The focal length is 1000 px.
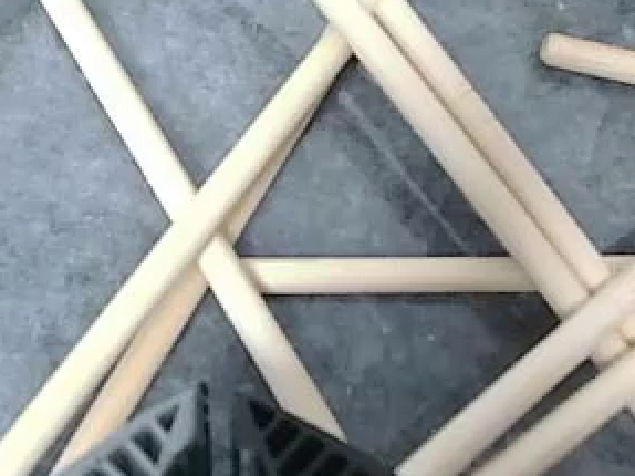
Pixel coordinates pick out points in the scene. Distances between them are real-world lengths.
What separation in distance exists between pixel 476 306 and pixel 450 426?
0.024m

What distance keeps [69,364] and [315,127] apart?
56 mm

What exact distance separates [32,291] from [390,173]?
0.196 feet

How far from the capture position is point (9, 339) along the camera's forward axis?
0.146 metres

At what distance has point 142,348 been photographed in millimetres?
147

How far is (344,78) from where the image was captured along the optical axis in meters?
0.167

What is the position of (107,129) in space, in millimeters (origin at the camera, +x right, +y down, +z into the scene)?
(-33, -17, 158)

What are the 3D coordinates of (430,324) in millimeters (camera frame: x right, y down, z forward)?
(18, 14, 158)

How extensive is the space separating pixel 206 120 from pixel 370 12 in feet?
0.103

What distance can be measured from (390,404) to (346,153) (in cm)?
4.1

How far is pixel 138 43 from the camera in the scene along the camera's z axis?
0.535 feet

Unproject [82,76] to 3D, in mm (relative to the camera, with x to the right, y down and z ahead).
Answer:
(-38, -26, 160)

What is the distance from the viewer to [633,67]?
0.174m

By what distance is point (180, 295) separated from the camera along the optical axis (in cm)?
14.9

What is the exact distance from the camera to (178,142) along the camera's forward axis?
0.523 ft

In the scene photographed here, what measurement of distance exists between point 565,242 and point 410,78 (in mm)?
34

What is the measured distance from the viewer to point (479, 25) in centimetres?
17.4

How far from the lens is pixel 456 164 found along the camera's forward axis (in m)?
0.150
